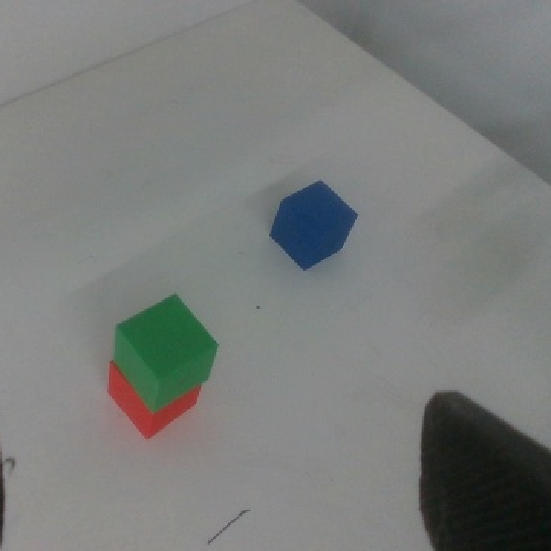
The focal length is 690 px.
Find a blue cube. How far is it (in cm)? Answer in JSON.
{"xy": [317, 216], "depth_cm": 62.4}
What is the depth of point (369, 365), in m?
0.598
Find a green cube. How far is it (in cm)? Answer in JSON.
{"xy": [164, 342], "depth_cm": 45.2}
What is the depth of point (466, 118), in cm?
93.8
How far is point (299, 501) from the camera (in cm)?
51.6
